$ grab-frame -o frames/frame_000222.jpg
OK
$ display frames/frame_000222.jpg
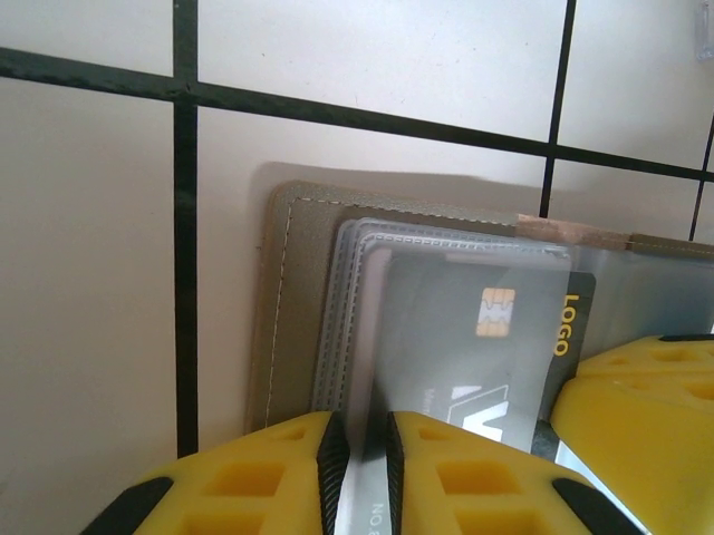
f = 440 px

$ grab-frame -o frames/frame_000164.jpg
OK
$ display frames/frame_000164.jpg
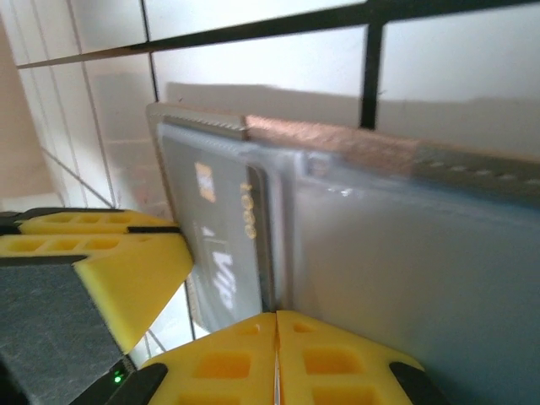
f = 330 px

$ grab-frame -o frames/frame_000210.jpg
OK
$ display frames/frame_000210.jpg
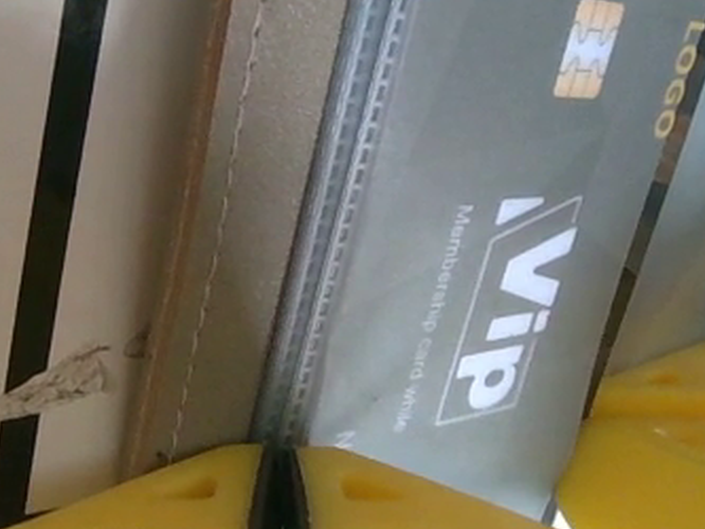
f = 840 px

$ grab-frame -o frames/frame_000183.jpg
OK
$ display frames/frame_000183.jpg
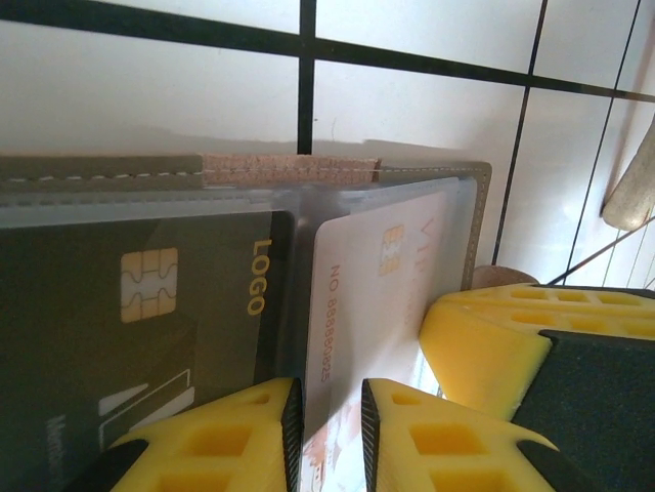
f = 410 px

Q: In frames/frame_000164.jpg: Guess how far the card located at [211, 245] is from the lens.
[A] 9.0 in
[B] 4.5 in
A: B
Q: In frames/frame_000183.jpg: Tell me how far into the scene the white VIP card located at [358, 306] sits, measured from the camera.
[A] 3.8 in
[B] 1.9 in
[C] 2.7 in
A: A
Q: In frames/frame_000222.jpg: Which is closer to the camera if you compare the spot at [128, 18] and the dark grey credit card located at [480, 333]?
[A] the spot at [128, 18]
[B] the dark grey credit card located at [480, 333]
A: A
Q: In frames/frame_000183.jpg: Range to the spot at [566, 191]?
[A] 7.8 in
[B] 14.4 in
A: A
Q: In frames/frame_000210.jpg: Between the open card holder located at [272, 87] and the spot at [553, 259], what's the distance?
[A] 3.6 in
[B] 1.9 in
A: B
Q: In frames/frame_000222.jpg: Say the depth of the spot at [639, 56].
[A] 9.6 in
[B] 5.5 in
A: B
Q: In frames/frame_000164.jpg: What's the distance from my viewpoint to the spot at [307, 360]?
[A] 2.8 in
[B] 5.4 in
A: A
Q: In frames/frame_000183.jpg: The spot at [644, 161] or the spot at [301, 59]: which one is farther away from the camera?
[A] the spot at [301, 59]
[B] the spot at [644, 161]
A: B
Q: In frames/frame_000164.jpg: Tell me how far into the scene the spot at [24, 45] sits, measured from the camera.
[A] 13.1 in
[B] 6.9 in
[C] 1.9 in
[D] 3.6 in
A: A
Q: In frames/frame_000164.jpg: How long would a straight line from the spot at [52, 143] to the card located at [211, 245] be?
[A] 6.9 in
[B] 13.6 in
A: B
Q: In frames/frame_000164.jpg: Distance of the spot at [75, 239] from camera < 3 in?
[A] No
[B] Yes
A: A
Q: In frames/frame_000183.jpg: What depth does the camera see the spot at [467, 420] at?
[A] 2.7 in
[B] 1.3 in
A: A
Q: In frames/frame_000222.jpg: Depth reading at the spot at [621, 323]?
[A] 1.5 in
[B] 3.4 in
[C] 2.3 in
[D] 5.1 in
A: D
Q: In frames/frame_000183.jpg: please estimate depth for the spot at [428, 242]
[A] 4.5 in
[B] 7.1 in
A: A
